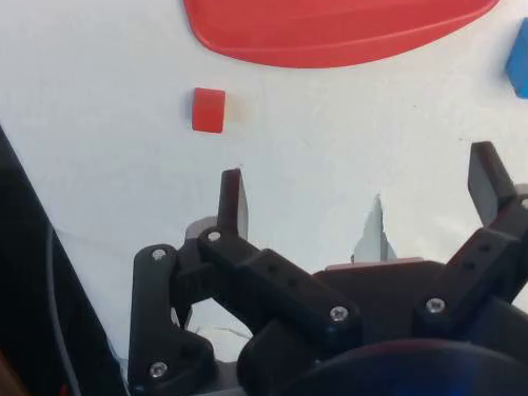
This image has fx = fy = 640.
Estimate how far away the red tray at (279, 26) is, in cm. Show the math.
True size ≈ 22.1 cm
Edge pixels: (192, 27), (458, 27)
Size in pixels = 458 - 192 = 266 px
Depth = focal length · true size / size in pixels = 640 · 22.1 / 266 = 53.2 cm
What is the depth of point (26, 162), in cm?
67.4
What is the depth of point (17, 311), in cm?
132.1
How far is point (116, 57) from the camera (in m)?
0.583
